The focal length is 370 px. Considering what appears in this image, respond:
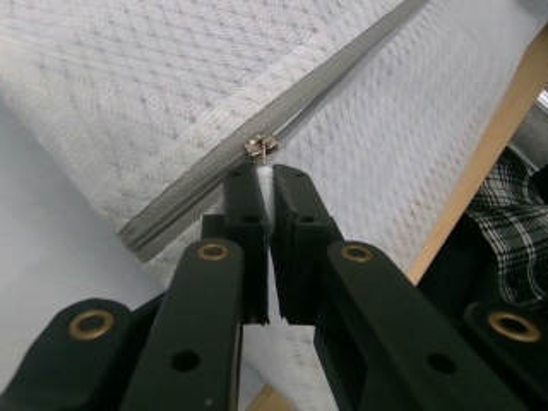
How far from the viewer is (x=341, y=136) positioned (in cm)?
17.5

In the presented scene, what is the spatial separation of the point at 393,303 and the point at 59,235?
0.104 m

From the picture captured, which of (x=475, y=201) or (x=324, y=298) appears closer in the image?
(x=324, y=298)

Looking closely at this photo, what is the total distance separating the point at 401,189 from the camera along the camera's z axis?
184mm

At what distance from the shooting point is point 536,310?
274 millimetres

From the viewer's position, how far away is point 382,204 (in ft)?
0.578

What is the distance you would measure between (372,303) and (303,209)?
0.031 metres

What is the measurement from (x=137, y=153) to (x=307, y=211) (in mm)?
66

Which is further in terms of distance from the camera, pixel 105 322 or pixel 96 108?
pixel 96 108

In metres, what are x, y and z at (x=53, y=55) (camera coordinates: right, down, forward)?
(-0.084, -0.057, 0.132)

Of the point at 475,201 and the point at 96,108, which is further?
the point at 475,201

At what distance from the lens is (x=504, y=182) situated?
1.179 feet

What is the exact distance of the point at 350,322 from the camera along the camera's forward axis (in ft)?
0.212

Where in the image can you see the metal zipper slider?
(261, 148)

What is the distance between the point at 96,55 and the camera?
0.455 ft

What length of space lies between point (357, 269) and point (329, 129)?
0.113 meters

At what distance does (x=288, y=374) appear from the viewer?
12.2 cm

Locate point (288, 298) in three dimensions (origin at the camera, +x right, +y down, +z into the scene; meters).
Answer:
(0.003, 0.021, 0.085)
